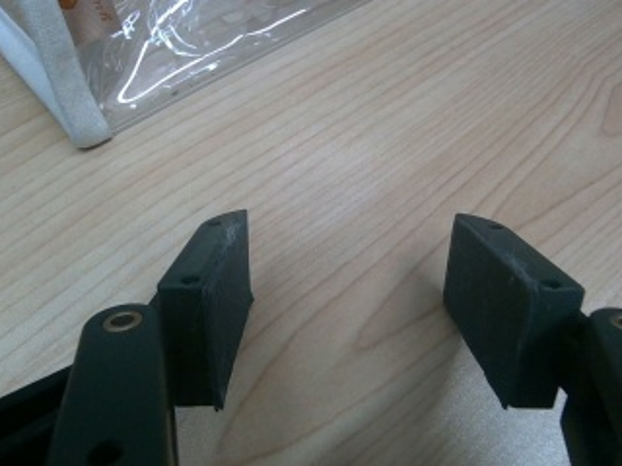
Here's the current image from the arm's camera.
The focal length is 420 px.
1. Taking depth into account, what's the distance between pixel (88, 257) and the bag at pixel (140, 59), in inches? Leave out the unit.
3.1
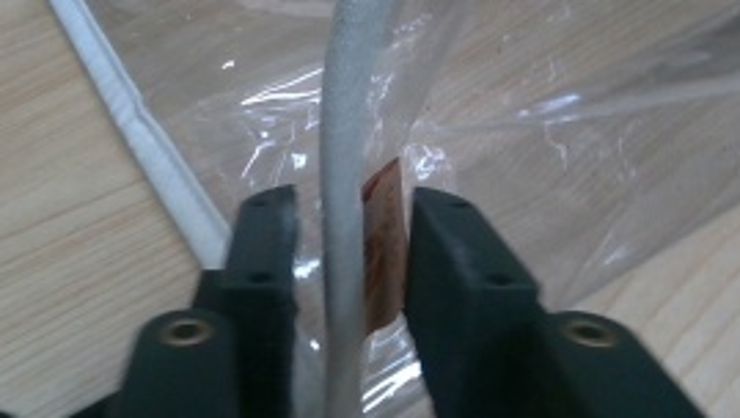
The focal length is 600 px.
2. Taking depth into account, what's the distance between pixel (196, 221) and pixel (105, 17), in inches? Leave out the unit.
3.8
